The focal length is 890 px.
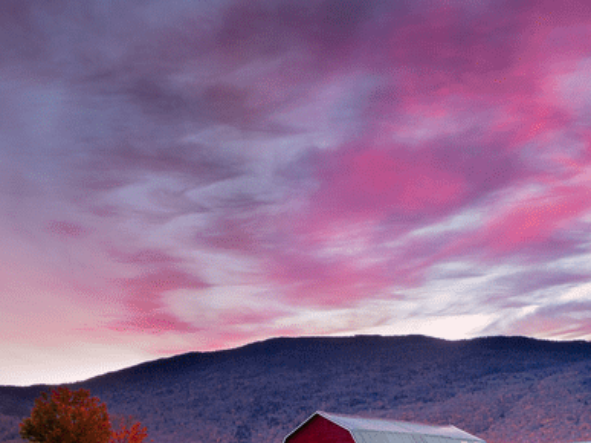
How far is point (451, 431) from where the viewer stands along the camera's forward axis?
74170mm

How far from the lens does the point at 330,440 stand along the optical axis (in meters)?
61.4

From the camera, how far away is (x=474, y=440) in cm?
7352

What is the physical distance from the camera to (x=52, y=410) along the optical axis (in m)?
59.3

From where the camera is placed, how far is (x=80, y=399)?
60985mm

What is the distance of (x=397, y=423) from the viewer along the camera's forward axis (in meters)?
70.7

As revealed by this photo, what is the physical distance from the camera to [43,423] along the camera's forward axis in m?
58.8
